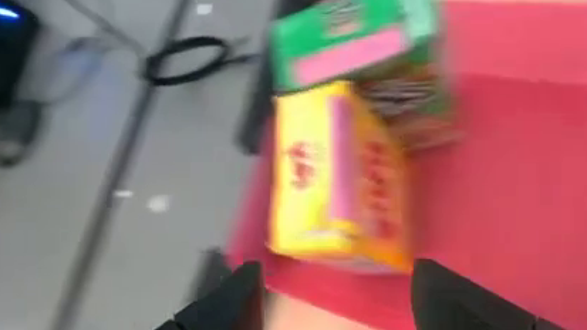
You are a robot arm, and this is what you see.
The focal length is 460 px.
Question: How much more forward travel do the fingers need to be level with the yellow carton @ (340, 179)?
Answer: 8.6 cm.

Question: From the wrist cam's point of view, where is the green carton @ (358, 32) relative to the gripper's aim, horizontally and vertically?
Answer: Right: 2.0 cm, up: 5.4 cm.

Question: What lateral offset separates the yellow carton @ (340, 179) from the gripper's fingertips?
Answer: Right: 1.0 cm.

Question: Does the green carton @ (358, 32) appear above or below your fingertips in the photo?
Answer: Above.

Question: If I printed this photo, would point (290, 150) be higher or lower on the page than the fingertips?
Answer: Higher.

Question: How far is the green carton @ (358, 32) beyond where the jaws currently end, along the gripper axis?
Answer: 12.4 cm.

